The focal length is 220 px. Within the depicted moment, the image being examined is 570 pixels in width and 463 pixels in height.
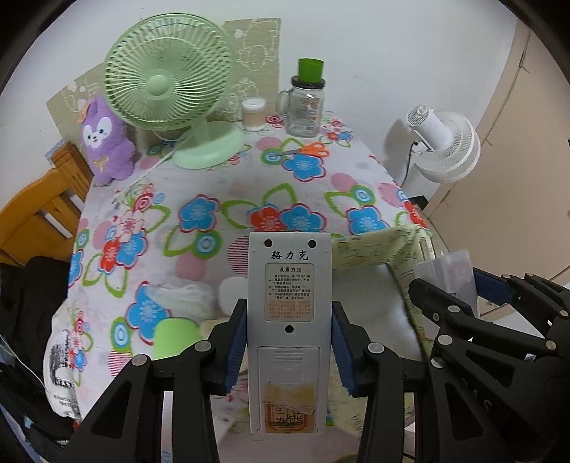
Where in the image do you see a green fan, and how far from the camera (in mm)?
(167, 82), 200 mm

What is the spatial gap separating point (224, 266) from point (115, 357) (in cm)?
23.5

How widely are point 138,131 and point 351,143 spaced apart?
53.7 cm

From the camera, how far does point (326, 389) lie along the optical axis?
0.318ft

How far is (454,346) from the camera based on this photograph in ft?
0.20

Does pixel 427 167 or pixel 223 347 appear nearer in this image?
pixel 223 347

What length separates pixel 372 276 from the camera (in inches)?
11.63

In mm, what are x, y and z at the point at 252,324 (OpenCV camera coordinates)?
(-18, 38, 105)

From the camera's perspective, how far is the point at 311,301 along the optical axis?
0.11 meters

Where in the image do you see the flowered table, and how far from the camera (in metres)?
[214,185], 0.381 metres

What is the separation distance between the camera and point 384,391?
0.169 feet

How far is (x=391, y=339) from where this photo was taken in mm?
254

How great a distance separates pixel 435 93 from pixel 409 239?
0.79 metres

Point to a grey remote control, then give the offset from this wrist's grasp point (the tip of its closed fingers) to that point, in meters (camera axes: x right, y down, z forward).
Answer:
(289, 306), offset (0.001, -0.006, -0.024)

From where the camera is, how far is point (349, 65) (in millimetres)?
429

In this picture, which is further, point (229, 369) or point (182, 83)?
point (182, 83)

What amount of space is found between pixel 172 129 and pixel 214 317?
1.063 ft

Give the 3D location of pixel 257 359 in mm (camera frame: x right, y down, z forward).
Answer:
(-15, 57, 101)

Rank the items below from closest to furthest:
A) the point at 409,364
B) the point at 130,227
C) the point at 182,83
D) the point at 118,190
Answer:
the point at 409,364, the point at 182,83, the point at 130,227, the point at 118,190

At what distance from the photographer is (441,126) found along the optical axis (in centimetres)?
48.4
